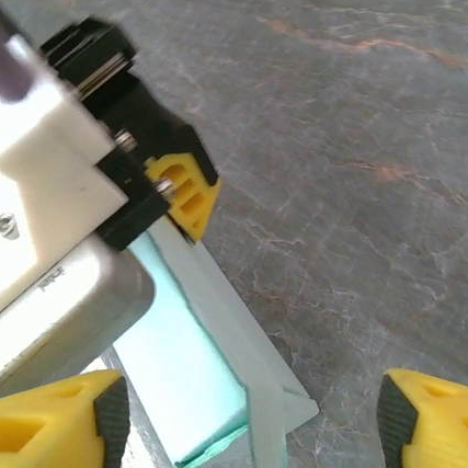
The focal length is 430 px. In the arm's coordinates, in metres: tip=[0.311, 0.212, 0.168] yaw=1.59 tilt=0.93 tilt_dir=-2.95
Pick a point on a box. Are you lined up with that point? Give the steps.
Box: at (186, 375)
Where the gripper would land if lowered straight down: (317, 418)
Gap right in the image ≈ -0.037 m
Gap up in the image ≈ 0.011 m
Image right, in the arm's axes = (cos(yaw), sin(yaw)) = (cos(1.59), sin(1.59)) = (-0.019, 1.000)
Image up, in the arm's axes = (-sin(yaw), cos(yaw)) = (-1.000, -0.019)
Move = gap right × image right + gap up × image up = -0.037 × (-0.019, 1.000) + 0.011 × (-1.000, -0.019) = (-0.010, -0.037) m
Target = tip + move = (0.311, 0.212) + (-0.010, -0.037) = (0.301, 0.175) m
Length of the move = √((-0.010)² + (-0.037)²) = 0.038 m
Lined up (within 0.02 m)? 0.038 ≥ 0.02, so no
